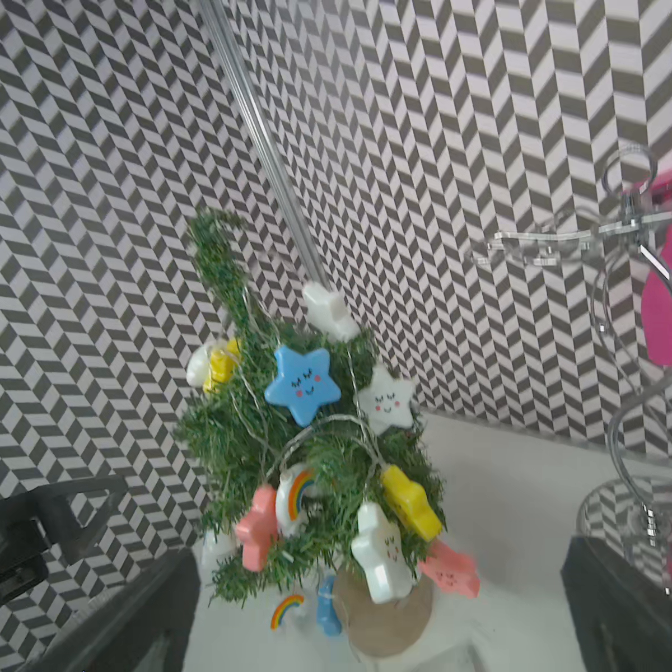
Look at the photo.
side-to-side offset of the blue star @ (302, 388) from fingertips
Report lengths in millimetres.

30 to the left

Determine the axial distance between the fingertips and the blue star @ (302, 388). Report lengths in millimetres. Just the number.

194

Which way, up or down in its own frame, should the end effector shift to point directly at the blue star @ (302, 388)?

down

